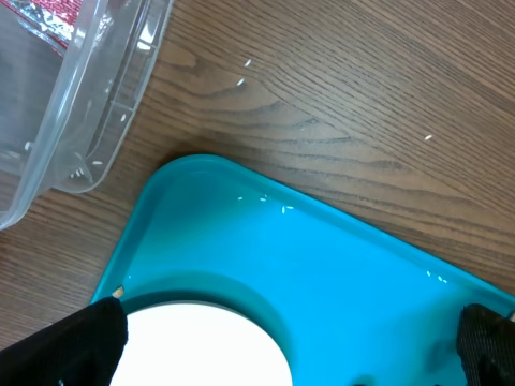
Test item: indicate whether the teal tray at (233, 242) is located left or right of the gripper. Left
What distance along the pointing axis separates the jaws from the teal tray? 0.169m
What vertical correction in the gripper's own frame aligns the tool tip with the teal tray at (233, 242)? 0.090m down
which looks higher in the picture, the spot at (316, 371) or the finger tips The finger tips
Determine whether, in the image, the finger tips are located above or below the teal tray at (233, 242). Below
